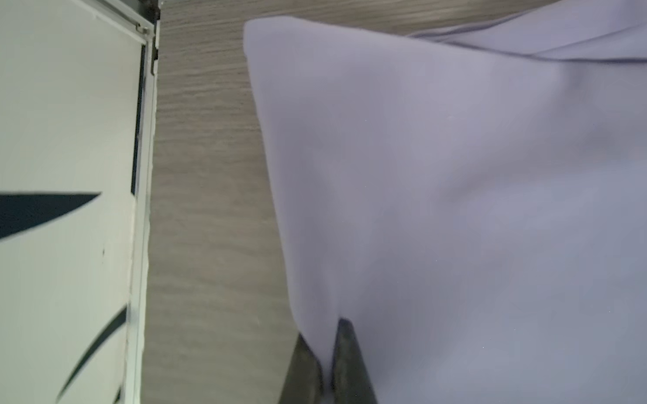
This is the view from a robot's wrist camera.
Seen from the camera, pixel (464, 97) lies at a depth of 5 inches.
Seen from the camera, pixel (183, 262) lies at a depth of 7 inches.
Seen from the camera, pixel (561, 19) lies at a depth of 5 inches.
Seen from the camera, pixel (539, 212) lies at a depth of 4 inches.
Seen from the camera, pixel (579, 210) lies at a depth of 4 inches.
Seen from the camera, pixel (196, 247) lies at a depth of 7 inches.
As far as I can tell, pixel (459, 97) is 5 inches from the camera.
Taking depth into account, pixel (183, 262) and pixel (539, 212) are 7 inches apart.
